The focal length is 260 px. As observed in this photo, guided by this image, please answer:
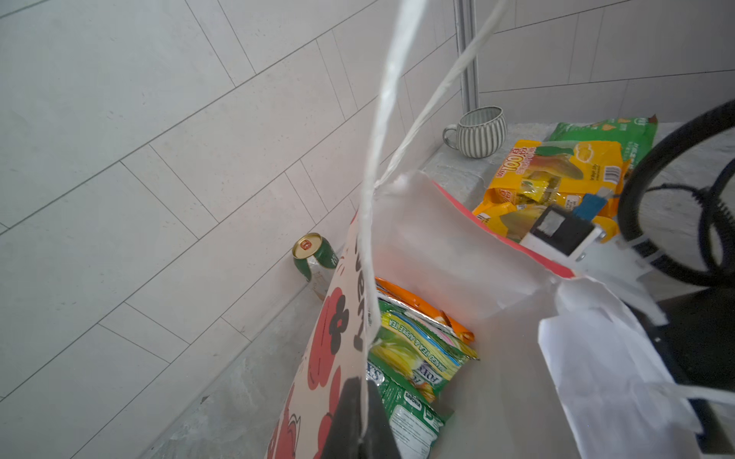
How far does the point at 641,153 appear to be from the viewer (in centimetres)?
41.1

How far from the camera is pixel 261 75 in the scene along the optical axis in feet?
1.286

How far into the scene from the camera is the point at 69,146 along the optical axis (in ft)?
0.944

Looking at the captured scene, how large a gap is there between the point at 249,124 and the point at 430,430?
457 millimetres

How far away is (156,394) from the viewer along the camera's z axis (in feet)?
1.379

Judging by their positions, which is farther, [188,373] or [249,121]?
[188,373]

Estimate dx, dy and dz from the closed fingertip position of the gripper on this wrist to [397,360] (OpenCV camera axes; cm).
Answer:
(4.6, 6.8, 18.4)

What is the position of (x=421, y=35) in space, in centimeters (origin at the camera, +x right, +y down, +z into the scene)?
(14.8, -43.8, 57.6)

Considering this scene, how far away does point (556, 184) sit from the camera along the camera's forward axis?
0.379 meters

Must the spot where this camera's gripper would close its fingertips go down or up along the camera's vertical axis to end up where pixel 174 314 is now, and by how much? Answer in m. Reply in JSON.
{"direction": "down", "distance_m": 0.054}

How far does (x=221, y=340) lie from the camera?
1.536 feet

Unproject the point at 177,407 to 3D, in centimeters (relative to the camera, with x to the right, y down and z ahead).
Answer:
(-31.2, 26.7, 44.7)

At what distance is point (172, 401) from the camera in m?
0.439

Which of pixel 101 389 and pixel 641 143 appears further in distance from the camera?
pixel 641 143

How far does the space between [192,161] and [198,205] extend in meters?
0.060

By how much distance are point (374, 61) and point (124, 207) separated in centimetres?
49.1

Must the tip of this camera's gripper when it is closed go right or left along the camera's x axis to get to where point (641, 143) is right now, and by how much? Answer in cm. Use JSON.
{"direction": "right", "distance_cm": 46.8}

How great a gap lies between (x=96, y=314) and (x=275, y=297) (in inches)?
10.10

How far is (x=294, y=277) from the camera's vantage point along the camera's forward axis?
536 millimetres

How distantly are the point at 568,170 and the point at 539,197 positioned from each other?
0.203 ft

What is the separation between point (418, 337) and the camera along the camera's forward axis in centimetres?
27.4

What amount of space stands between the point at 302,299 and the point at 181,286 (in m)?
0.202

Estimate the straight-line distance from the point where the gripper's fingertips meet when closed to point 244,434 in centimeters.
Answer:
38.1

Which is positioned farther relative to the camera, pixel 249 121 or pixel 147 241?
pixel 249 121

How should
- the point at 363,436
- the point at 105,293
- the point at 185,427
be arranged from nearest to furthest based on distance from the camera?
1. the point at 363,436
2. the point at 105,293
3. the point at 185,427

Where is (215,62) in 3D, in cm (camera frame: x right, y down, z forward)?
(-19.2, -23.3, 35.1)

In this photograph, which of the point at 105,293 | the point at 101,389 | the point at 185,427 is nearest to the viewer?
the point at 105,293
